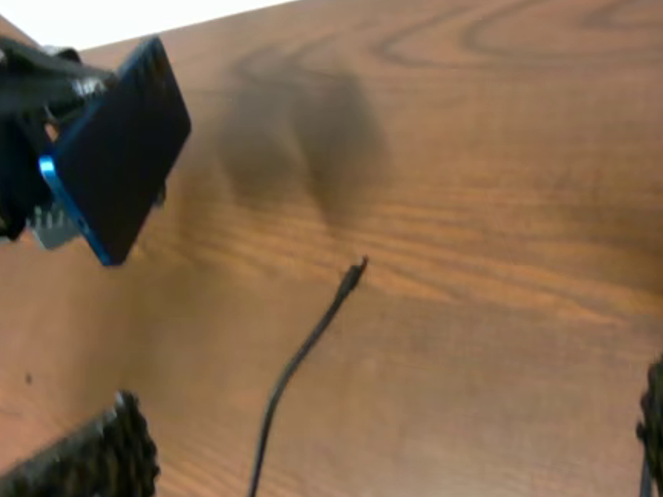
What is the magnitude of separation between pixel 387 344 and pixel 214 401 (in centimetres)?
15.5

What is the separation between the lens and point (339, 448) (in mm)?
337

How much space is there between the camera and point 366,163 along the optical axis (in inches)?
17.14

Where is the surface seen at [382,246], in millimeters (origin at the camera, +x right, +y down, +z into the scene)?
(41, -2, 389)

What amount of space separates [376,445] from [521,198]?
0.644ft

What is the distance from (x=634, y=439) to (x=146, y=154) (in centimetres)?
32.7

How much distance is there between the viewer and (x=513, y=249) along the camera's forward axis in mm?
331

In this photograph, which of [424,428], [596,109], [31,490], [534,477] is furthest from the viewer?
[596,109]

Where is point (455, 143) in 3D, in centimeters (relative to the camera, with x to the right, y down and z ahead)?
(10.0, -8.5, 39.5)

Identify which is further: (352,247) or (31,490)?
(352,247)

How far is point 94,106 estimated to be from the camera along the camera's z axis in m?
0.28

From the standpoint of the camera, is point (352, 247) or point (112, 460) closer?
point (112, 460)

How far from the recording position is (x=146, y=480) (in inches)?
3.90

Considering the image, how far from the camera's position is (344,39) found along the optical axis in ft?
1.73

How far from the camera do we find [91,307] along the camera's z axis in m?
0.55

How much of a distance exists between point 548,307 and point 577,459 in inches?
3.50

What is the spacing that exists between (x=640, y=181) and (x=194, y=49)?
0.58m

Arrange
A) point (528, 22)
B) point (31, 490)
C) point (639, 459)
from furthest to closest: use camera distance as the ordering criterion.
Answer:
1. point (528, 22)
2. point (639, 459)
3. point (31, 490)

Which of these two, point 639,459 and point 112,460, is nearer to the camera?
point 112,460

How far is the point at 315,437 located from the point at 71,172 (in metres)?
0.23

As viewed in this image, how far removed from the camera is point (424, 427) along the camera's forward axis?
1.027ft

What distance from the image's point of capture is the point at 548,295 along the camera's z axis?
0.31m

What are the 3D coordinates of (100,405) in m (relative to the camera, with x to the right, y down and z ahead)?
(-0.210, 0.144, 0.477)
